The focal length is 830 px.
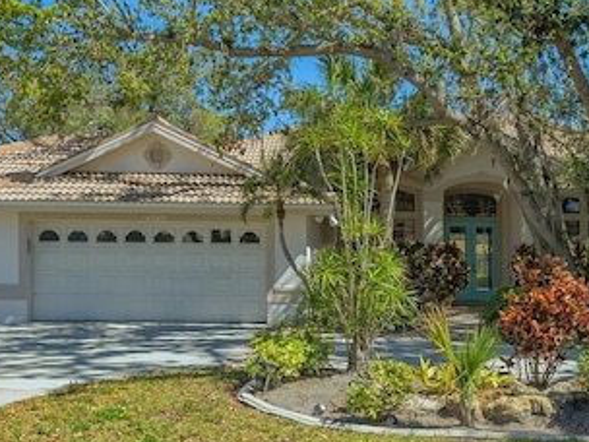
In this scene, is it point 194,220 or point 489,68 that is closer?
point 489,68

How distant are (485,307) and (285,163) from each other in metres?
4.63

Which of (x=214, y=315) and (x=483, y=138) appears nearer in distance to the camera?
(x=483, y=138)

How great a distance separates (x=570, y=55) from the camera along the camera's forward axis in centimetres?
1265

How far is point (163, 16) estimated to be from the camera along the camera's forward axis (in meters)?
12.9

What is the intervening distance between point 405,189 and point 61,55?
36.8 ft

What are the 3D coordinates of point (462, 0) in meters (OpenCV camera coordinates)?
(2.41, -3.16, 11.97)

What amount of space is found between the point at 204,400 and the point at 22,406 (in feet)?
6.20

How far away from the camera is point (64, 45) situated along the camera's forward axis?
12.8 meters

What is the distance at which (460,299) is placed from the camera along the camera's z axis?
2270 cm

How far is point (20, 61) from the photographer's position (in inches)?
508

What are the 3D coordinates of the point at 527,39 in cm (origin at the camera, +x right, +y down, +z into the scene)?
(338, -263, 1191)

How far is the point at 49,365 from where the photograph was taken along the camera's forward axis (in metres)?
12.5

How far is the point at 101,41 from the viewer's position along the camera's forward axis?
12.7 metres

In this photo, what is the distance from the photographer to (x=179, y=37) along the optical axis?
12767 millimetres

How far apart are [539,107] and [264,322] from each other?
24.7ft

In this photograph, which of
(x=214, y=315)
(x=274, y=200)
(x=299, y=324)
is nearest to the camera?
(x=299, y=324)

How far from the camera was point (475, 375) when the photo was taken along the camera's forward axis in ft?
24.9

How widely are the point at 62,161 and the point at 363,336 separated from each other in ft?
40.2

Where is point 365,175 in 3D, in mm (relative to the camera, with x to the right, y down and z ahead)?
(915, -583, 10740)

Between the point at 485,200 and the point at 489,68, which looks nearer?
the point at 489,68

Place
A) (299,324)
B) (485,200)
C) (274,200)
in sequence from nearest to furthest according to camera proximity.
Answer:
(299,324), (274,200), (485,200)

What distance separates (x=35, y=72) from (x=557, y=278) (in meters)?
8.23
